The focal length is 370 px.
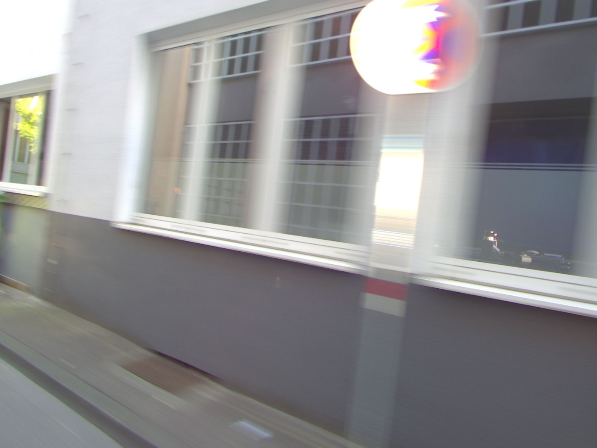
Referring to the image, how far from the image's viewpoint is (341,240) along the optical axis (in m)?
2.91

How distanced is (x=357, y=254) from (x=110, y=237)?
283 centimetres

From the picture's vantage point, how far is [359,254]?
2.75 m

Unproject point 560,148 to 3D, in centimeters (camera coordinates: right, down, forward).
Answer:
(150, -42, 217)

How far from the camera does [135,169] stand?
4134 millimetres

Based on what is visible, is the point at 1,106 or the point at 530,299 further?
the point at 1,106

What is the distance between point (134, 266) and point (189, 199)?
907 mm

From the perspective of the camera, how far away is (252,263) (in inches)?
120

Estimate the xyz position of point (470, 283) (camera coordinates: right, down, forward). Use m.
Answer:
(1.09, 0.36, 2.35)

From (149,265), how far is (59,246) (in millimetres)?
1782

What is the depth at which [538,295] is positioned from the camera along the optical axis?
7.12 ft

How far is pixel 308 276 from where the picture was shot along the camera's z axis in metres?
2.78

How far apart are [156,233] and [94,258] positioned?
99cm

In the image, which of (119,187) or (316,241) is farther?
(119,187)

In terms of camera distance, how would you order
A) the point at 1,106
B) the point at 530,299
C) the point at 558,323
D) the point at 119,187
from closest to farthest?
1. the point at 558,323
2. the point at 530,299
3. the point at 119,187
4. the point at 1,106

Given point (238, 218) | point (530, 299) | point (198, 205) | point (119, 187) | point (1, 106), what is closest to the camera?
point (530, 299)

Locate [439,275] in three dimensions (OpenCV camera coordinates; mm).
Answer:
(937, 332, 2463)

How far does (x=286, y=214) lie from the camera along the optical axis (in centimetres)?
312

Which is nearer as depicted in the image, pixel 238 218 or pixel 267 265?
pixel 267 265

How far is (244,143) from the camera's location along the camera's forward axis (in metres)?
7.46

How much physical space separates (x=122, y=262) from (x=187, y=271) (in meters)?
0.96

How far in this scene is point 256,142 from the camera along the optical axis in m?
7.82

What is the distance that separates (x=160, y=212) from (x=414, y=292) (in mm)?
2821
